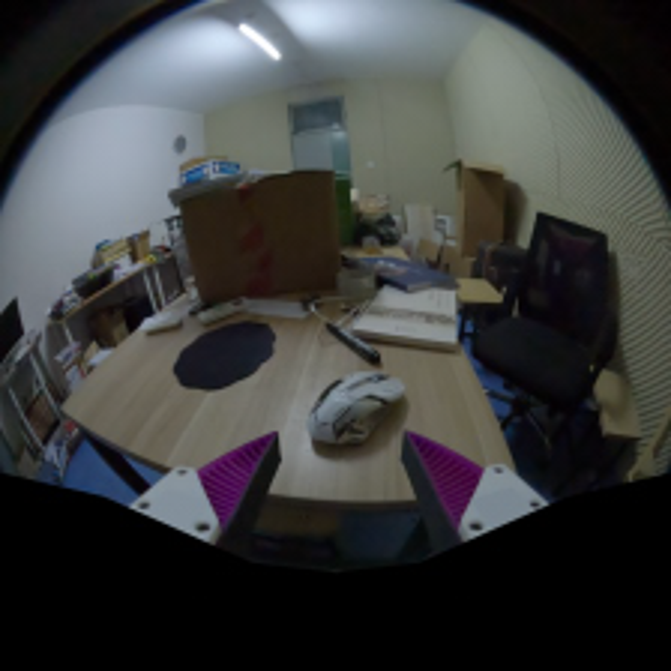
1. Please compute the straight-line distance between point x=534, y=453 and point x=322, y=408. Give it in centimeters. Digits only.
119.3
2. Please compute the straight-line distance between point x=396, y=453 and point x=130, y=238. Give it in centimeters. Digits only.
302.1
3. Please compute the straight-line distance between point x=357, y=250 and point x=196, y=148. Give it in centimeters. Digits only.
389.6
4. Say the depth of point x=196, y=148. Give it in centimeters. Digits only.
285.7
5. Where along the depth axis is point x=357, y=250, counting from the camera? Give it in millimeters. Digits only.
1086
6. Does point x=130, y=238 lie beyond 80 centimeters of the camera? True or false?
true
